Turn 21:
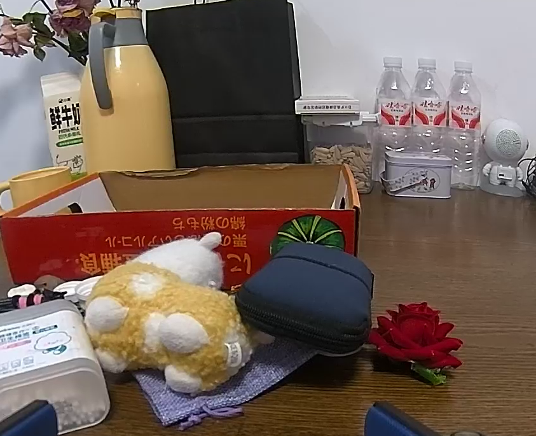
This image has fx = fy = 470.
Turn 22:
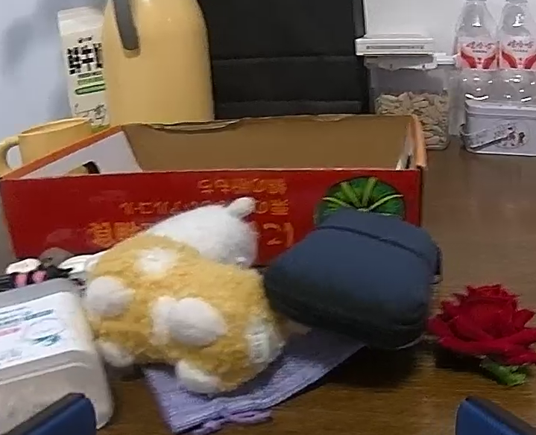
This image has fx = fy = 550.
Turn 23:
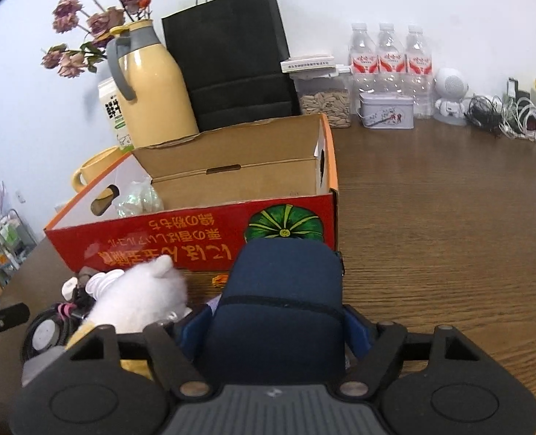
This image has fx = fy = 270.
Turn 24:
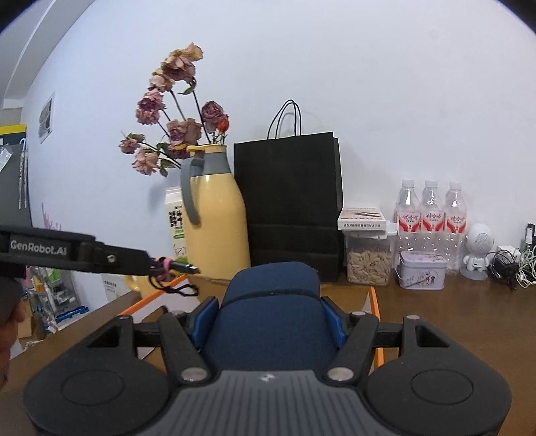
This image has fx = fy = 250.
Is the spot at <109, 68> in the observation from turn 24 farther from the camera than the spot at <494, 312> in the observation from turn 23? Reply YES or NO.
YES
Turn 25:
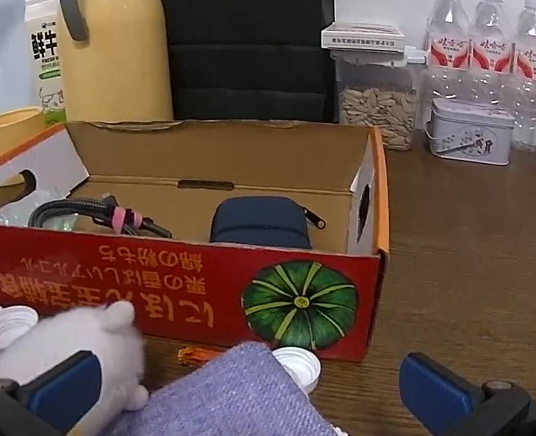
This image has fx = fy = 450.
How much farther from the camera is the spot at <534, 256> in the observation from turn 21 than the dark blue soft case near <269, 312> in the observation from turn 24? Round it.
36 centimeters
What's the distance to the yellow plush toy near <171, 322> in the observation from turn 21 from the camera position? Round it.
~23 centimeters
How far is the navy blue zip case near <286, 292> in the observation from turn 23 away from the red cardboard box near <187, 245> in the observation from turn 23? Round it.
~12 centimeters
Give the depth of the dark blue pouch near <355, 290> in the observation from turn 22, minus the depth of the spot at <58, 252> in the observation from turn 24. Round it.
14 centimeters
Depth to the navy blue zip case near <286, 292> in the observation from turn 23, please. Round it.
~12 centimeters
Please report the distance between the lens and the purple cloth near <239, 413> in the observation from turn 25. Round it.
~18 centimeters
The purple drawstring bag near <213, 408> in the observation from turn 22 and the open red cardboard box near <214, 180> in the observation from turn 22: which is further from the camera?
the open red cardboard box
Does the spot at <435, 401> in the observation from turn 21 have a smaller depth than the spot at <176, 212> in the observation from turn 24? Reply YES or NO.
YES
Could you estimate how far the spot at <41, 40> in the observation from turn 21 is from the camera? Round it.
~73 centimeters
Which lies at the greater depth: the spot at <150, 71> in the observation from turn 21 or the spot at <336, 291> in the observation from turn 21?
the spot at <150, 71> in the observation from turn 21
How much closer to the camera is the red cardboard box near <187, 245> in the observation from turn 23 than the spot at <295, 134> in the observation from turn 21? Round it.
53 centimeters
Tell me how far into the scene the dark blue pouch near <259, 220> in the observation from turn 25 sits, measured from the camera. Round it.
~32 centimeters
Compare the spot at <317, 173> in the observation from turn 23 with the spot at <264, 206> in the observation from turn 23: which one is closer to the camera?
the spot at <264, 206> in the observation from turn 23
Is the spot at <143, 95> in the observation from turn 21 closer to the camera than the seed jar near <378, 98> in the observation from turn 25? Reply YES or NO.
NO
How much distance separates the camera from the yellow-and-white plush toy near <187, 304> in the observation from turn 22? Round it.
~22 centimeters
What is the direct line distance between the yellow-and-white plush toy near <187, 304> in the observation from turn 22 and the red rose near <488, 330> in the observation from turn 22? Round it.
~14 centimeters
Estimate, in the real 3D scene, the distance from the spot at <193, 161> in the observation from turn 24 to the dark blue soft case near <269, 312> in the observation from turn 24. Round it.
~40 centimeters
